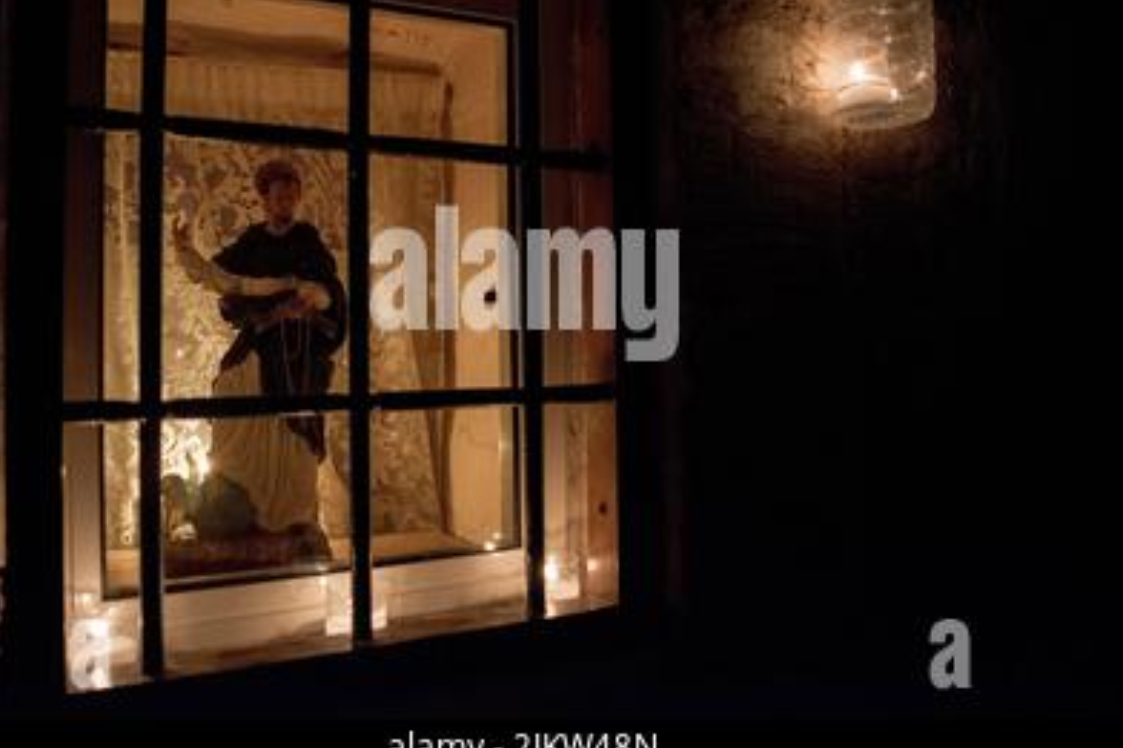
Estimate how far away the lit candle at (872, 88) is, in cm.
273.0
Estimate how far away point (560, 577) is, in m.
2.822
